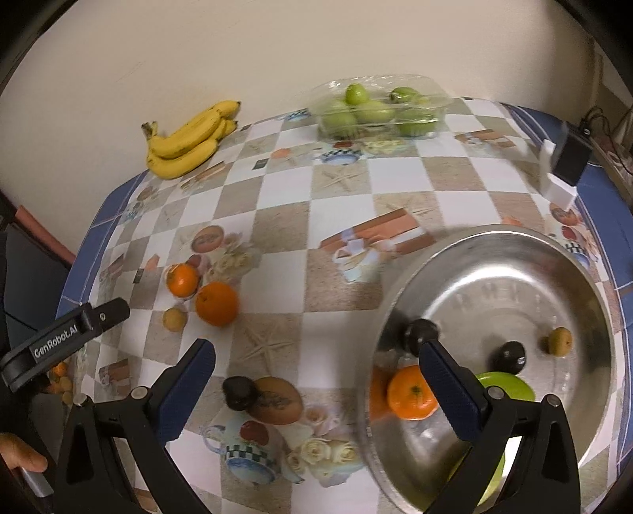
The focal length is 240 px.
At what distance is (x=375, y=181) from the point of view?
24.7 centimetres

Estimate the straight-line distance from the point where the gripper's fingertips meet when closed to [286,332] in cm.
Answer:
7.4

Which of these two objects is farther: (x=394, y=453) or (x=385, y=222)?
(x=385, y=222)

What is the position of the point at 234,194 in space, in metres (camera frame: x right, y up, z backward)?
(-0.108, 0.103, -0.299)

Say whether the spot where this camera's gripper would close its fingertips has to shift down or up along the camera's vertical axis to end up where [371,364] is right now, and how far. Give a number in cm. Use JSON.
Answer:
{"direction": "down", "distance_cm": 2.0}

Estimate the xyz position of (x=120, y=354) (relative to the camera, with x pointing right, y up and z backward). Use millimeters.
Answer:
(-263, -111, -235)

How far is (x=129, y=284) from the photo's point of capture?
289 millimetres

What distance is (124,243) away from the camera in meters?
0.346

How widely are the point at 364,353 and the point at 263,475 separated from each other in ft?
0.439

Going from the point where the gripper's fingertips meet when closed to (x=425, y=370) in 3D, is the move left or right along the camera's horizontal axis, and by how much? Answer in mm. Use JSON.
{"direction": "right", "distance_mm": 49}

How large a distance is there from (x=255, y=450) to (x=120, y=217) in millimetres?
544

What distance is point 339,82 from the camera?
11.95 inches

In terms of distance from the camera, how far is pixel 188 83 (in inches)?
12.47

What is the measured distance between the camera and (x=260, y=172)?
1.004 feet

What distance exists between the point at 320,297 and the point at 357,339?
48mm

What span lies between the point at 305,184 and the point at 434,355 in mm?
235

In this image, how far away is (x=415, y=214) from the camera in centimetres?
21.5

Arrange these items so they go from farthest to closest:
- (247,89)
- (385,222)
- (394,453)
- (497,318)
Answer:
(247,89)
(385,222)
(497,318)
(394,453)

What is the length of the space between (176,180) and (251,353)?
0.374 meters

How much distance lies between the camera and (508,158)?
0.218 m

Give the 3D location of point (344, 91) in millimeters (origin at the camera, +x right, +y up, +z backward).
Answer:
(47, 287, -305)

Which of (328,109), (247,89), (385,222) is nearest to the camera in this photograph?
(385,222)

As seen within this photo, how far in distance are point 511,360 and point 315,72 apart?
1.557ft

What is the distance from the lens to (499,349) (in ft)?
0.466

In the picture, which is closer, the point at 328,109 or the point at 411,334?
the point at 411,334

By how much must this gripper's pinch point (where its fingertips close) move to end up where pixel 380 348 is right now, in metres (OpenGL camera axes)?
(0.040, -0.012, -0.016)
